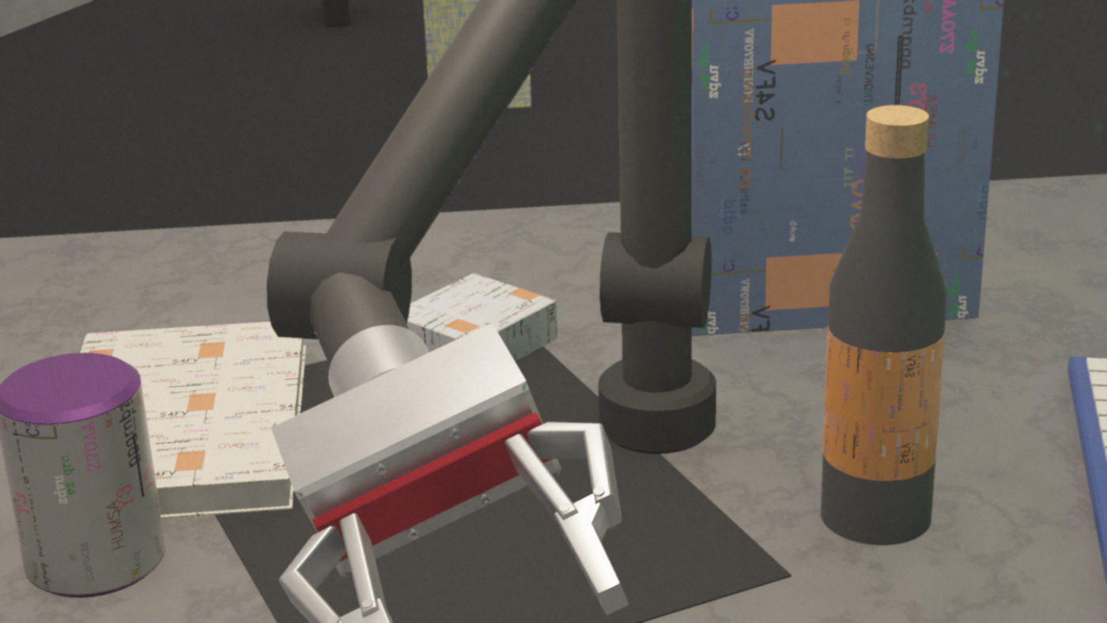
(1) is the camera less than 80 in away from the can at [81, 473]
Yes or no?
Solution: Yes.
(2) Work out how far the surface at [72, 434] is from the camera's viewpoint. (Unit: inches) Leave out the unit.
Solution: 34.9
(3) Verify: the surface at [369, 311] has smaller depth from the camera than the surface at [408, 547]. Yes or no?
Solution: Yes.
